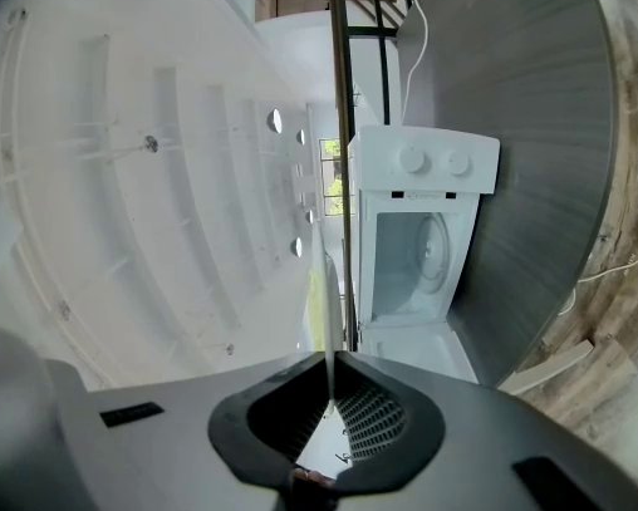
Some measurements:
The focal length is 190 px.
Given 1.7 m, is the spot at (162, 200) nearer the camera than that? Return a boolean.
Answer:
false
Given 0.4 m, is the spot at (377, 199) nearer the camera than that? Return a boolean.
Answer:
true
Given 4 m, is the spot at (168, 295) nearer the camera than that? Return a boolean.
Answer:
true
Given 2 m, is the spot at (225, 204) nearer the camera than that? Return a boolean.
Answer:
false
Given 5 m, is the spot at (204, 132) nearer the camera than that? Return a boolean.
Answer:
true
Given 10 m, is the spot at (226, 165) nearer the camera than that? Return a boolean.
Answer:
true
